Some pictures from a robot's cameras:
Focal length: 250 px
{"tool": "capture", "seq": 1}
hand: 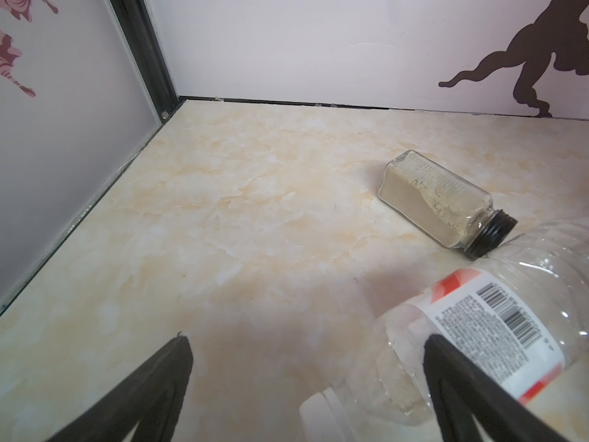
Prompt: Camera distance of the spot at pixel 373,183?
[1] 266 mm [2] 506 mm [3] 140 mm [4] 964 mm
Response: 1

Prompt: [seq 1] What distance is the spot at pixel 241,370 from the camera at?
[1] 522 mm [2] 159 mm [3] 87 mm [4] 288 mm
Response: 2

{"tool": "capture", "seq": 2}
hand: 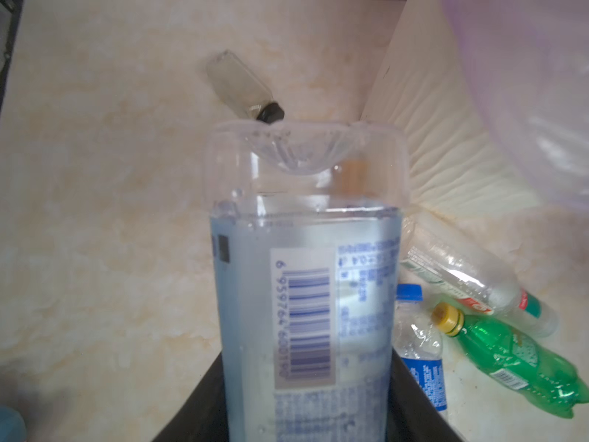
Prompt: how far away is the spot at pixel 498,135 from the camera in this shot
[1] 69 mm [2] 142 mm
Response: 2

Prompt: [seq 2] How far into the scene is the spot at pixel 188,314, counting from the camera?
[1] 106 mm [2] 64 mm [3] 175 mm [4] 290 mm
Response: 4

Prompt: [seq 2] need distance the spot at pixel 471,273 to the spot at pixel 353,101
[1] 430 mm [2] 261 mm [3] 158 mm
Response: 2

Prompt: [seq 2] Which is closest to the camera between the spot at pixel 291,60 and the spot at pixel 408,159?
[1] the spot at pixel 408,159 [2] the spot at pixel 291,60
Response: 1

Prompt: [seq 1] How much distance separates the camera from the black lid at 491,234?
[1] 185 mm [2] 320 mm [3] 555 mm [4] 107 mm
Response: 1

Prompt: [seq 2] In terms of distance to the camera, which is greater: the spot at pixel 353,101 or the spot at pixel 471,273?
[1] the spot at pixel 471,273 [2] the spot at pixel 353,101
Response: 2

